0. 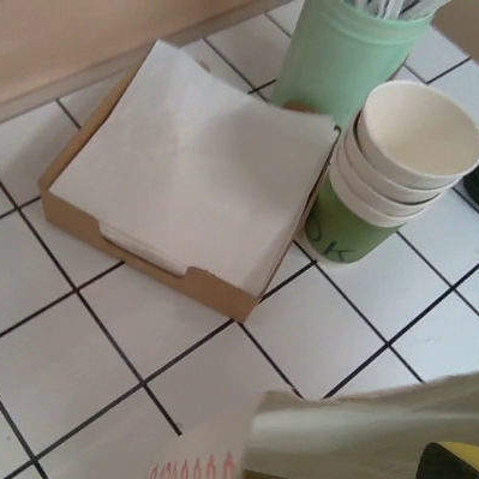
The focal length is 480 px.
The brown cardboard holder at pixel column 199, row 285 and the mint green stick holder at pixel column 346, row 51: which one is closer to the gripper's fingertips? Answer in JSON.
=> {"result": "brown cardboard holder"}
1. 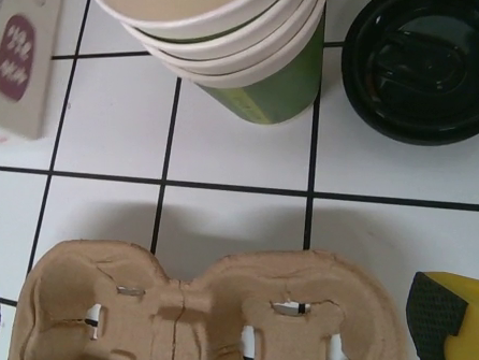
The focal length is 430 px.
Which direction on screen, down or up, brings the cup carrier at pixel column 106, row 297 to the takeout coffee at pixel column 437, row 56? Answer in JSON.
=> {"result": "up"}
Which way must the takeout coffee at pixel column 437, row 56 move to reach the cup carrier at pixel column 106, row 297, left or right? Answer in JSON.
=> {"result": "left"}
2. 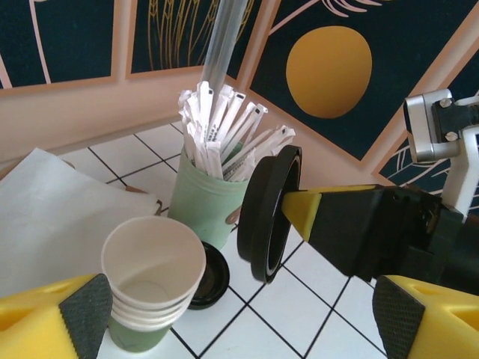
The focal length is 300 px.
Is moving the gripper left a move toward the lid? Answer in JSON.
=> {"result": true}
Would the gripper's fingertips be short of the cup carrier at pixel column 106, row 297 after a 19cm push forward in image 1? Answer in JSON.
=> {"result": false}
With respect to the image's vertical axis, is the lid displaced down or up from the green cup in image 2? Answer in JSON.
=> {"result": "down"}
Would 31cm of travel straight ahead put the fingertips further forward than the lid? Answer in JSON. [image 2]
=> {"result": true}
